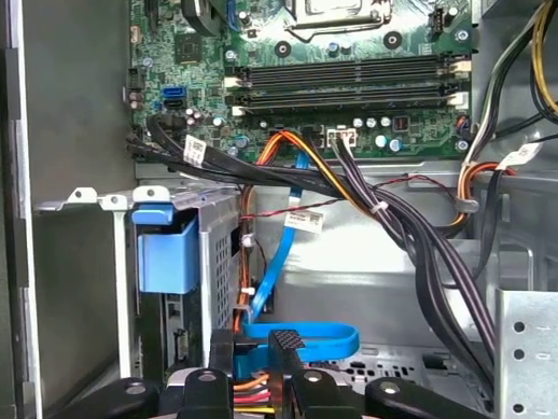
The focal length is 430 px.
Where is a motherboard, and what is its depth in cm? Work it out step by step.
Location: (324, 30)
Endpoints: (130, 40), (472, 40)
Apparent size = 472 − 130 = 342 px
True size ≈ 24.6 cm
Distance = focal length × true size / apparent size = 430 × 24.6 / 342 = 30.9 cm
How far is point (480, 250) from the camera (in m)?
0.224
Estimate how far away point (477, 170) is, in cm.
26.6
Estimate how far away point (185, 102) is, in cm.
33.0
